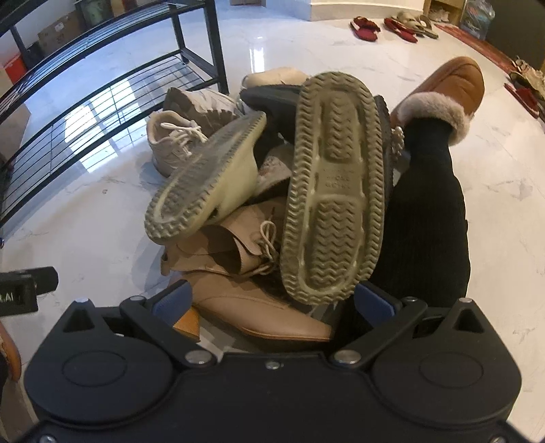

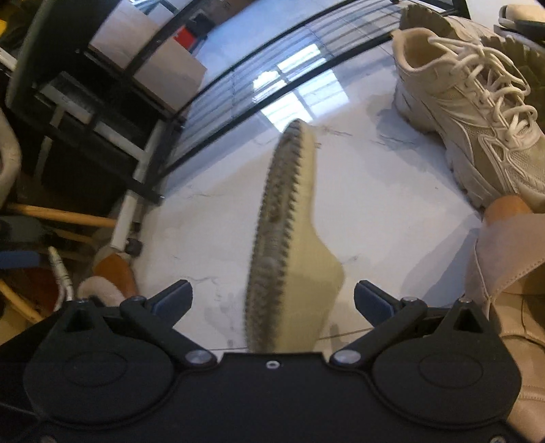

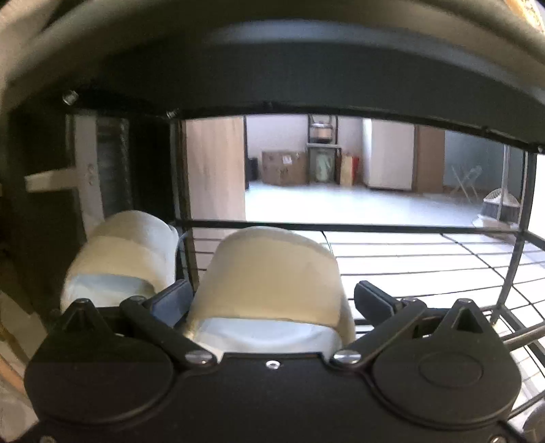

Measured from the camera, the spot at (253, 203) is 196.8 cm away.
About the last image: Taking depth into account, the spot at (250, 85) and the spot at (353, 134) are 271.6 cm apart.
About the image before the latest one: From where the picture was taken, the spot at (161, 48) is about 76.1 cm away.
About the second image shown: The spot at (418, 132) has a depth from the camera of 25.9 cm.
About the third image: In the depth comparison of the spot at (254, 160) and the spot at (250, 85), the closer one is the spot at (250, 85).
